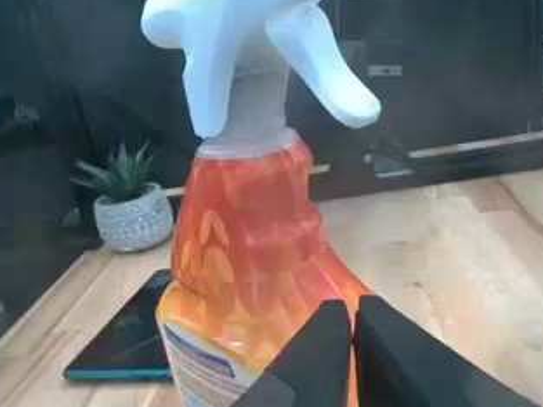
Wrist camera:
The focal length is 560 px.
**Please tell me the depth of point (0, 71) as seen from the camera. Answer in a sentence.**
The camera is 721 mm from point (0, 71).

**Please tell me the depth of point (125, 201) as seen from the camera. Answer in a sentence.**
The camera is 699 mm from point (125, 201).

**Please tell me the depth of point (248, 255) as seen from the camera. Answer in a sentence.**
The camera is 189 mm from point (248, 255).

**Please tell me the depth of point (472, 347) as seen from the camera. Answer in a sentence.**
The camera is 393 mm from point (472, 347).

**Please tell me the depth of point (75, 347) as seen from the camera. Answer in a sentence.**
The camera is 502 mm from point (75, 347).

**Please tell me the depth of point (254, 368) as seen from the camera. Answer in a sentence.**
The camera is 188 mm from point (254, 368).

